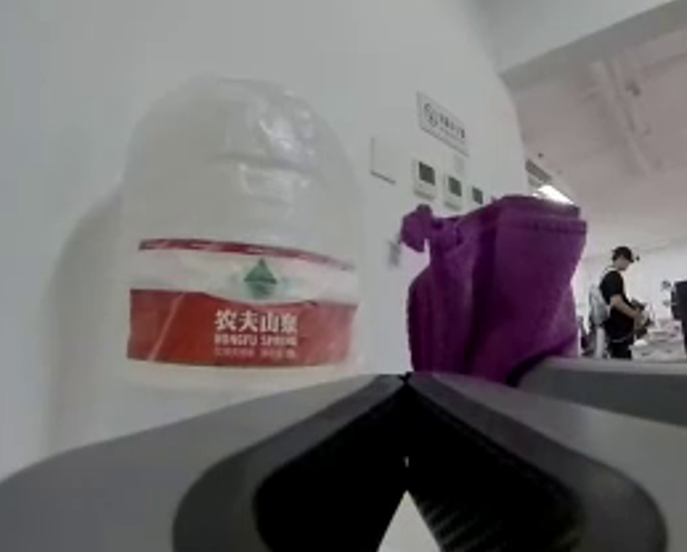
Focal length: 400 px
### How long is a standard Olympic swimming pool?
A standard Olympic swimming pool is 50 metres long.

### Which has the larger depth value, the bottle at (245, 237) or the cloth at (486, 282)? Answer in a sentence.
That's the bottle.

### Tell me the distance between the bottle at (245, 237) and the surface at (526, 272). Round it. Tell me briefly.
Around 26 centimetres.

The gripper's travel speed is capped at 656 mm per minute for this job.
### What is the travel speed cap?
The travel speed is capped at 656 mm per minute.

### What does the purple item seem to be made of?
It seems to be made of soft fabric.

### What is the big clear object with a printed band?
It is a large plastic water bottle.

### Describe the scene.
A gripper's grey fingers are at the bottom of the view, with a large clear bottle on the left and a purple fabric item to the right of it. Behind them is a white wall with a sign and some small panels. A person in dark clothes and a cap stands in the background on the right.

